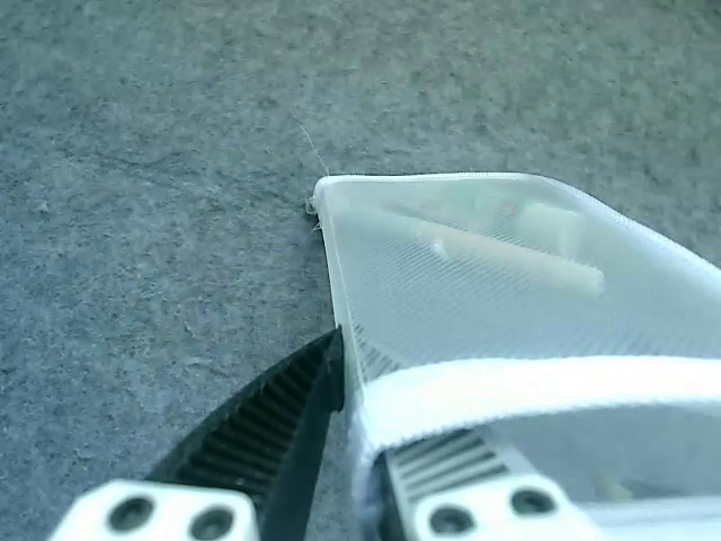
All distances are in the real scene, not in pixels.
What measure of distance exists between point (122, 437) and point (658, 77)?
0.361m

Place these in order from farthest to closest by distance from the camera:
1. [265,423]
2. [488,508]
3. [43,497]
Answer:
1. [43,497]
2. [265,423]
3. [488,508]

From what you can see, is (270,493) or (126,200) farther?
(126,200)

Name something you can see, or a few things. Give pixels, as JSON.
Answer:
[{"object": "pouch", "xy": [486, 303]}]

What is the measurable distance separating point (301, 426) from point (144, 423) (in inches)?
7.99

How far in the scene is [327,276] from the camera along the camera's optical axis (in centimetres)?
28.0

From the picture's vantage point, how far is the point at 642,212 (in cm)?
29.2

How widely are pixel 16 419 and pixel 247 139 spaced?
190 mm

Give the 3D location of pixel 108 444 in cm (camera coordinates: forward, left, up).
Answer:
(26.6, 13.2, -9.0)

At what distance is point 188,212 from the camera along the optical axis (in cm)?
27.7

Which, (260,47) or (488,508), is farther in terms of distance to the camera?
(260,47)

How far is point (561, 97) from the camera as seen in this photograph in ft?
0.966

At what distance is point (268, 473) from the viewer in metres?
0.086

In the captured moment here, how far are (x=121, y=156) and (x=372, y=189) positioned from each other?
0.137m

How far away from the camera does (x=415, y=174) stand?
11.25 inches

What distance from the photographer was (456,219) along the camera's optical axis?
27.4cm

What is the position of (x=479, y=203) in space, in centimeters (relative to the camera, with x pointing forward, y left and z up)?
(27.7, -6.4, 3.7)

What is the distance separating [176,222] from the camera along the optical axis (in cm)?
27.6
